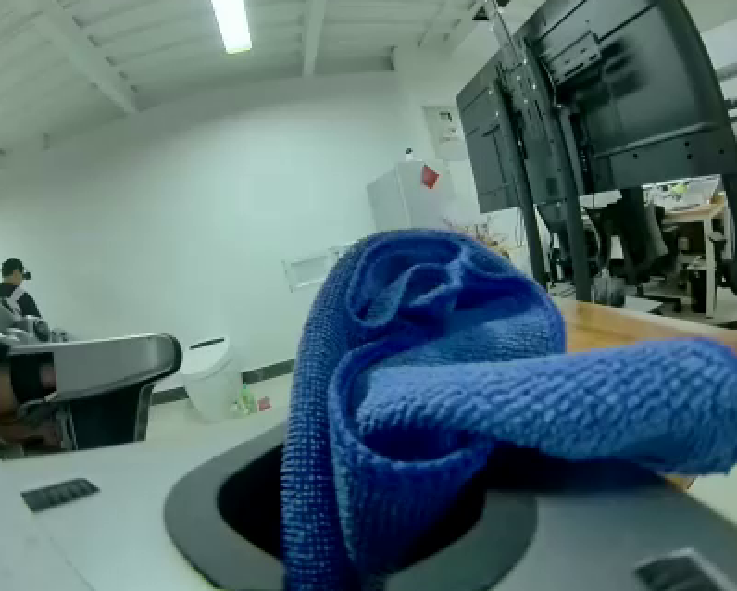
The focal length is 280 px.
Estimate the distance from the camera to point x=560, y=143. I need it in m. Reply in plain English.
Answer:
Relative to the camera, point x=560, y=143 sits at a depth of 0.67 m.
Compute the depth of point x=265, y=295 in camera coordinates. I need it in m. Reply in plain English.
Answer:
The camera sees point x=265, y=295 at a depth of 2.41 m.
distance from camera to point x=254, y=245? I need it in m. Reply in plain English.
Answer:
In this image, the depth of point x=254, y=245 is roughly 2.32 m.
Hey, which is nearer the camera, point x=384, y=186 or point x=326, y=389? Reply in plain English.
Answer:
Weighing point x=384, y=186 against point x=326, y=389 for camera distance, the nearer is point x=326, y=389.
How far does the camera sit from point x=163, y=323? I need it in m. Reply in plain English.
Answer:
The picture puts point x=163, y=323 at a depth of 2.22 m.
What distance separates point x=280, y=150 from the camera? I need it in m. Reply in plain English.
Answer:
Measured from the camera, point x=280, y=150 is 2.24 m away.
Compute the norm of the vector from point x=384, y=186 to point x=326, y=389. I need it in m. Reply in plain English.
Answer:
The estimated distance from point x=326, y=389 to point x=384, y=186 is 2.28 m.
How far from point x=254, y=245 is point x=560, y=143? I need it in m. Reply in plain English.
Answer:
Between point x=560, y=143 and point x=254, y=245, the distance is 2.28 m.
